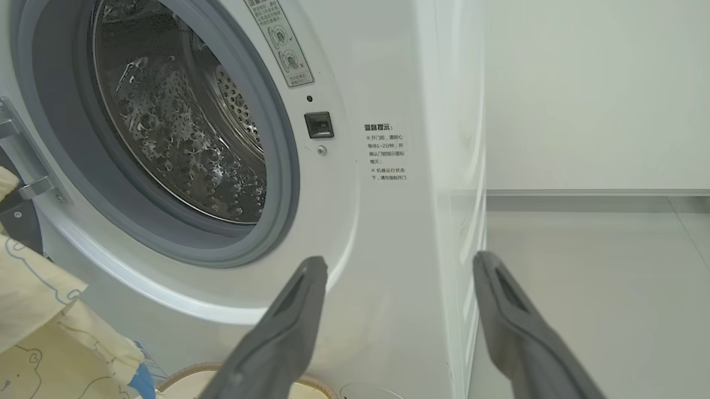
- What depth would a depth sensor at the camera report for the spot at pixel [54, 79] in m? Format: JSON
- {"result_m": 0.443}
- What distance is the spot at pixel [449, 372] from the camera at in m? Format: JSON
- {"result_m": 0.387}
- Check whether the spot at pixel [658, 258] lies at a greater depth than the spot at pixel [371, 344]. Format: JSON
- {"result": true}
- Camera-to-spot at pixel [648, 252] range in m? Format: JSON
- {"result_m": 0.704}
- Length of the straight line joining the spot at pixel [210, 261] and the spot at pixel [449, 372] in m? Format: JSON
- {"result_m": 0.315}
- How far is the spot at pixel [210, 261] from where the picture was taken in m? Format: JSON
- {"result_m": 0.475}
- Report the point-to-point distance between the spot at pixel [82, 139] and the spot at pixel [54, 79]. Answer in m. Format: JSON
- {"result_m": 0.074}
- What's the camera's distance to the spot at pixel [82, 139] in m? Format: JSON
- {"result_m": 0.488}
